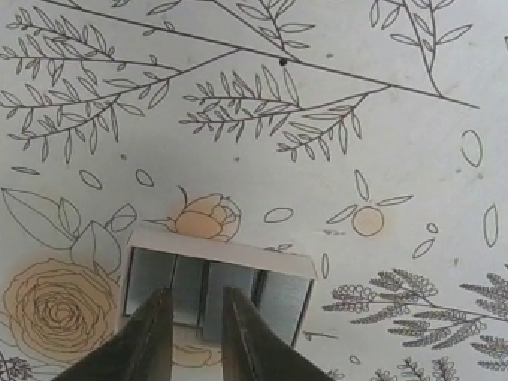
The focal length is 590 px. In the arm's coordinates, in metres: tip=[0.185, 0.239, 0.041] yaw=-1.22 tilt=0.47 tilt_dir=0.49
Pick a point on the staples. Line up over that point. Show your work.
Staples: at (202, 274)
Going straight down, the gripper lands at: (203, 265)
Error right in the image ≈ -0.001 m
Error up in the image ≈ -0.003 m
Image right, in the arm's axes = (cos(yaw), sin(yaw)) = (cos(-1.22), sin(-1.22)) = (0.344, -0.939)
Image up, in the arm's axes = (-sin(yaw), cos(yaw)) = (0.939, 0.344)
Move = error right × image right + error up × image up = -0.001 × (0.344, -0.939) + (-0.003) × (0.939, 0.344) = (-0.003, 0.000) m
Goal = tip + move = (0.185, 0.239) + (-0.003, 0.000) = (0.182, 0.239) m
Length of the move = √((-0.003)² + 0.000²) = 0.003 m
Lined up before moving (within 0.02 m)? 0.003 < 0.02, so yes
